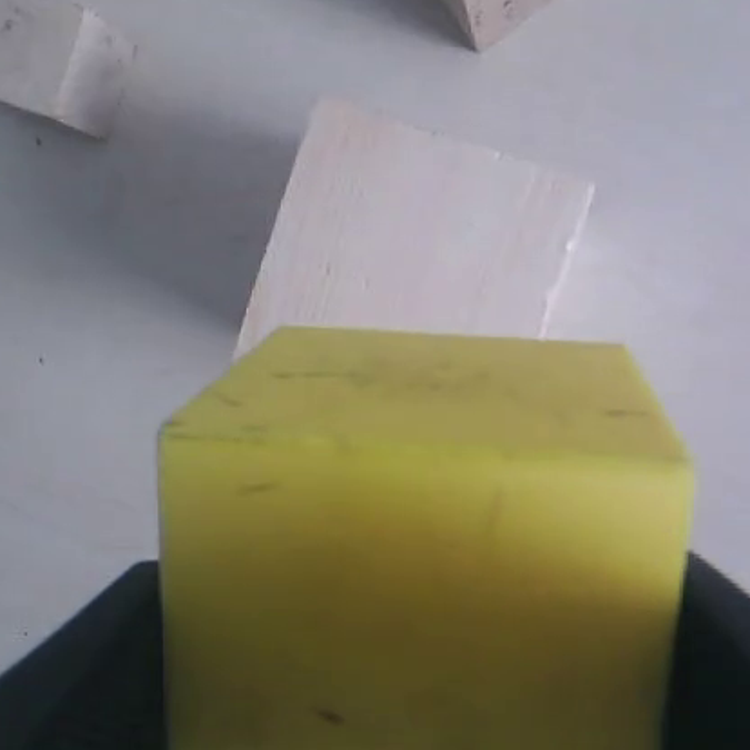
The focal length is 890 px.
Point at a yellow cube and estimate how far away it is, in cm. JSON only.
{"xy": [426, 531], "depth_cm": 9.0}
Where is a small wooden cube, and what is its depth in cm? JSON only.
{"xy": [38, 55], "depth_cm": 30.5}
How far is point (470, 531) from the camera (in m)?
0.09
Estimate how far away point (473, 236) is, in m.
0.24
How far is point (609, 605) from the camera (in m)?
0.09
